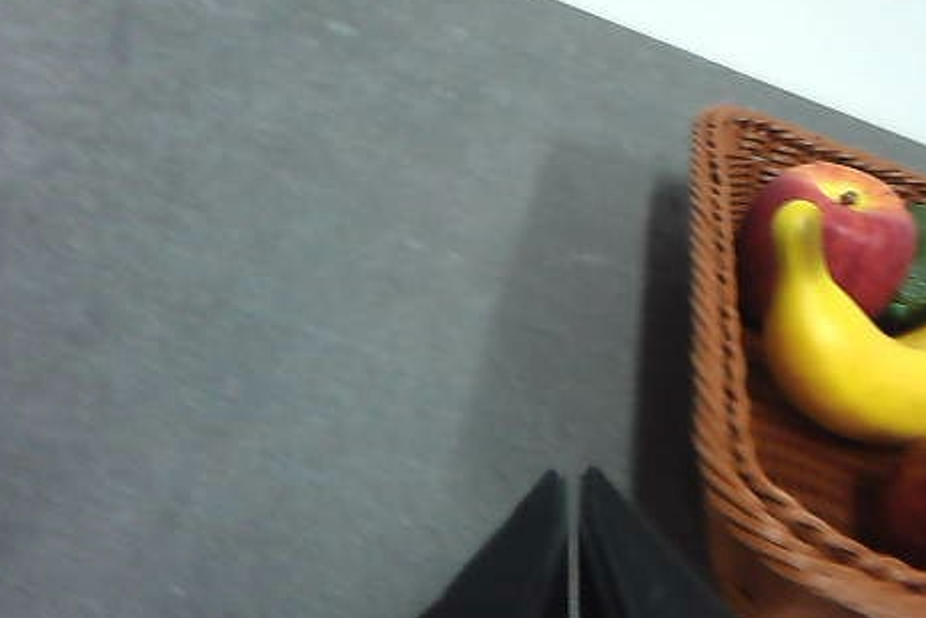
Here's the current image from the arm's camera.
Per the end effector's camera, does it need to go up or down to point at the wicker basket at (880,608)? down
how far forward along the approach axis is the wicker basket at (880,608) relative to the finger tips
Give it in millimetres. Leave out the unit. 68
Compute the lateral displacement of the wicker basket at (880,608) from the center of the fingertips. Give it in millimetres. right 70
